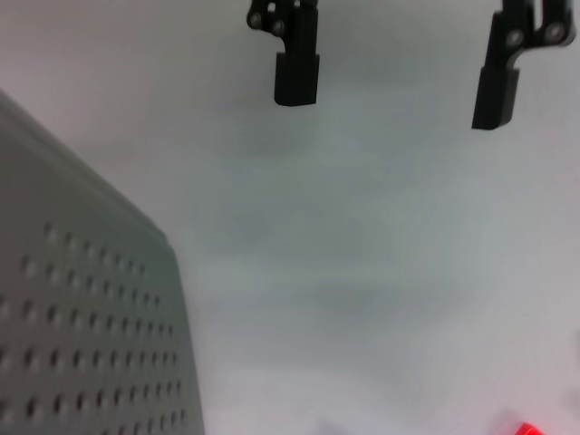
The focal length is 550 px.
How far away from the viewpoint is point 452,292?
0.235 m

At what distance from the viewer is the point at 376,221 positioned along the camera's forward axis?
24.7 centimetres

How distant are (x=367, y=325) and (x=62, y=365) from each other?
0.139 m

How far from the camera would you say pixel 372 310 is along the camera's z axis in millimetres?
238

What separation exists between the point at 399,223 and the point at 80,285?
145 mm

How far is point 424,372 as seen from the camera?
0.751 ft

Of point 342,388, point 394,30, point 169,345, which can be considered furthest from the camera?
point 394,30

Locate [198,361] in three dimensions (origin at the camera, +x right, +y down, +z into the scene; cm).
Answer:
(-3.7, 6.1, 24.2)

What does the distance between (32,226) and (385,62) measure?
7.47 inches

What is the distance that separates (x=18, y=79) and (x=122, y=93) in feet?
0.193

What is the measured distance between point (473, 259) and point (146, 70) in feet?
0.598

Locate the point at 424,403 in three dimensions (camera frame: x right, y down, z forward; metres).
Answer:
(0.057, 0.074, 0.226)

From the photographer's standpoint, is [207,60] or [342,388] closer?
[342,388]

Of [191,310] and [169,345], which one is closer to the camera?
[169,345]

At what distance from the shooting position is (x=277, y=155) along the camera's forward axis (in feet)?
0.856

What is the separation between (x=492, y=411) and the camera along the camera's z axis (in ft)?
0.729

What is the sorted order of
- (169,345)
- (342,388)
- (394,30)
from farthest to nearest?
(394,30) > (342,388) > (169,345)

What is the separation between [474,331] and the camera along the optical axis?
0.231m

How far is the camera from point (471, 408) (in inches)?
8.80

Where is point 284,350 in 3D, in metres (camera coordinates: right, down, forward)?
(0.000, 0.056, 0.239)

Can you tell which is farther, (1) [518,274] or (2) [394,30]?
(2) [394,30]

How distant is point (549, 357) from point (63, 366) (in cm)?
18.5

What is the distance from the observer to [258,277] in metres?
0.248
